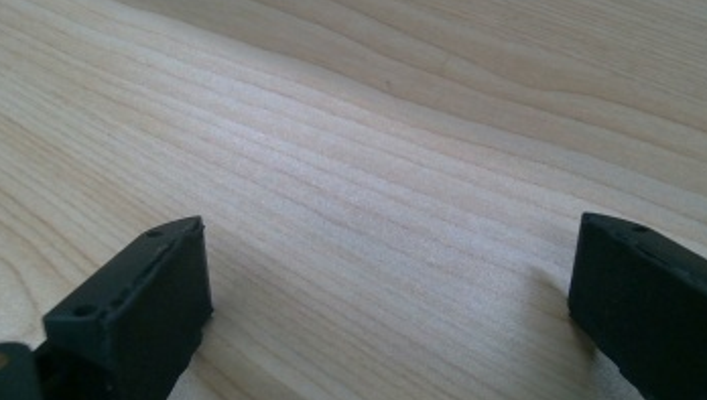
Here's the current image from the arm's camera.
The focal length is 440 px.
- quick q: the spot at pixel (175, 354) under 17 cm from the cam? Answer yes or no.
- Yes.
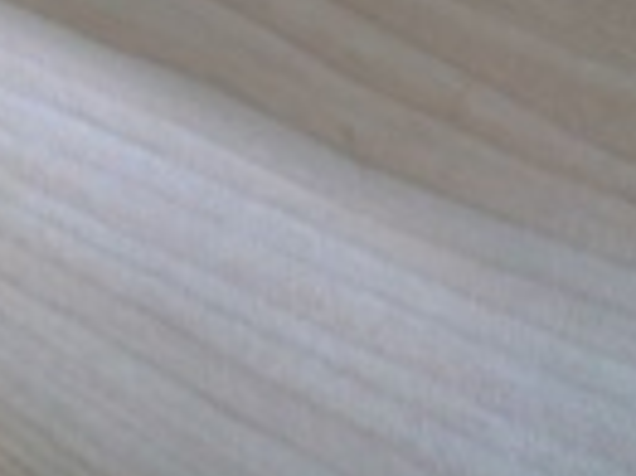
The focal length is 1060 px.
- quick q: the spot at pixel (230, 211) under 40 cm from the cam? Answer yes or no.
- Yes.
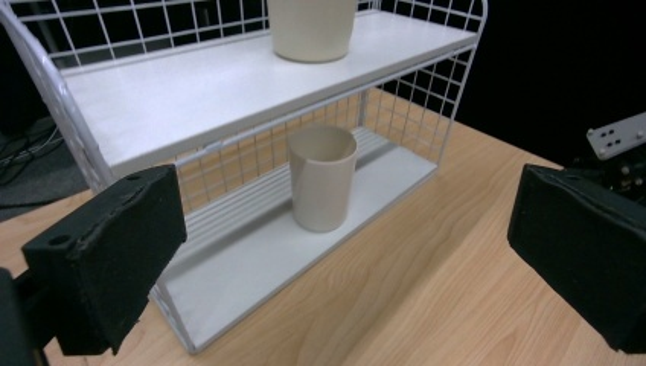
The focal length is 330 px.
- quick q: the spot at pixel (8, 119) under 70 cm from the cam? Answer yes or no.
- No.
